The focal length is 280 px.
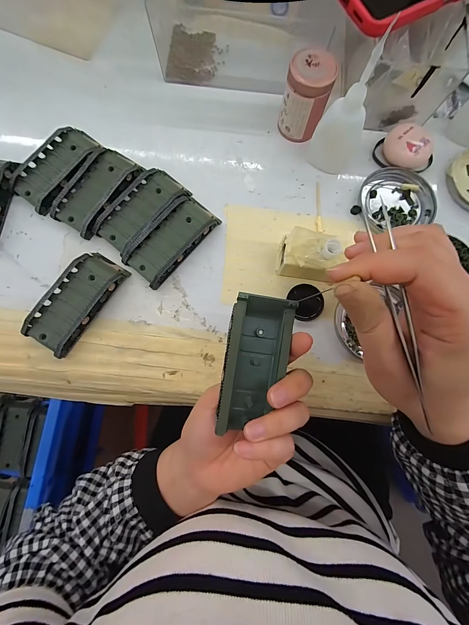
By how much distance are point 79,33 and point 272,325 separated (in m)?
0.387

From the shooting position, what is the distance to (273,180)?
30.1 cm

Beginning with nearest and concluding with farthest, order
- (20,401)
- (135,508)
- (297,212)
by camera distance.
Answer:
(135,508), (297,212), (20,401)

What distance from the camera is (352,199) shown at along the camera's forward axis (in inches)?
11.75

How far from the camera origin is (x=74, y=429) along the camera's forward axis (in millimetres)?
413

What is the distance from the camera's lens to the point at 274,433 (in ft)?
0.570

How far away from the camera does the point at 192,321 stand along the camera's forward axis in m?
0.270

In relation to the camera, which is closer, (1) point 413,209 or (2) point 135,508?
(2) point 135,508

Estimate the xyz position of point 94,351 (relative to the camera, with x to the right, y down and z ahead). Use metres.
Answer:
(-0.129, 0.036, 0.255)

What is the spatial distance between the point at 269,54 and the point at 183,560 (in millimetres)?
485

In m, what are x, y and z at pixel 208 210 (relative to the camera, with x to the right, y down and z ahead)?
(-0.028, -0.107, 0.289)

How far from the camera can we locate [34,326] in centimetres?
24.7

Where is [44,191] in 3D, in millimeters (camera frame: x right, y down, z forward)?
(-191, -121, 277)

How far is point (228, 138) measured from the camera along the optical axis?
0.310 m

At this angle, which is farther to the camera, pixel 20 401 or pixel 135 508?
pixel 20 401

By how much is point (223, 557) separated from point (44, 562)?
15.8cm

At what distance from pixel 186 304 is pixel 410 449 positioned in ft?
0.736

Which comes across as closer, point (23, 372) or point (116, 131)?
point (23, 372)

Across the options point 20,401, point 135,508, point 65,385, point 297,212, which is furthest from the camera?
point 20,401

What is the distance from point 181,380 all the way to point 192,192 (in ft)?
0.638

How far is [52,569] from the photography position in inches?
8.94

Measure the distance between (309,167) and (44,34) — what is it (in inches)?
13.82

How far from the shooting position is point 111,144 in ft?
0.998
